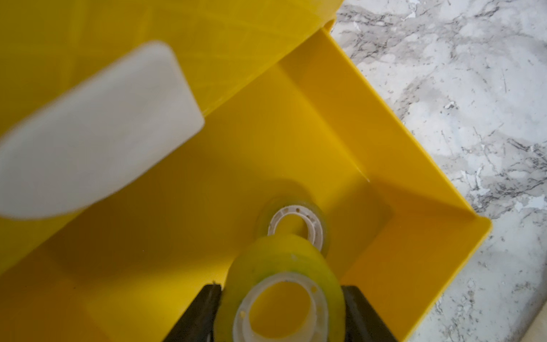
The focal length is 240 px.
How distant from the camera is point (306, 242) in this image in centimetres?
8.9

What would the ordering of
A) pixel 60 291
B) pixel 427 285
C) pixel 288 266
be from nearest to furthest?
pixel 288 266
pixel 427 285
pixel 60 291

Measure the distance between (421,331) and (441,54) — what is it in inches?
8.02

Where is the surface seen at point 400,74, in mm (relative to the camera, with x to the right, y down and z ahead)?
(103, -73, 192)

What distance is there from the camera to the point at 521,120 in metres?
0.203

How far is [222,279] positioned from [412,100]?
0.189m

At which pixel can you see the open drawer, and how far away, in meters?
(396,149), 0.132 meters

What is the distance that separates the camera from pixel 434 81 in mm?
195

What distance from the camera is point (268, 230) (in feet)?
0.514

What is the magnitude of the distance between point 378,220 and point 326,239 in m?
0.043

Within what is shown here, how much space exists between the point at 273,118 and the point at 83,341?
0.162 metres

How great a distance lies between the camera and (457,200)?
0.121 meters

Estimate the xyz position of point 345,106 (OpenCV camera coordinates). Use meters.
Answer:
(0.043, -0.036, 0.143)

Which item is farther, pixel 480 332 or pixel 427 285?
pixel 480 332

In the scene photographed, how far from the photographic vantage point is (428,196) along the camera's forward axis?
137mm

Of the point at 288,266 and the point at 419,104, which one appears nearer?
the point at 288,266

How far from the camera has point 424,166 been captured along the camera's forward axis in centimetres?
12.3

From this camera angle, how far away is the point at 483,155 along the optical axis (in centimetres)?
19.4

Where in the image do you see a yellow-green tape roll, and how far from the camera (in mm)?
(276, 253), 77 mm
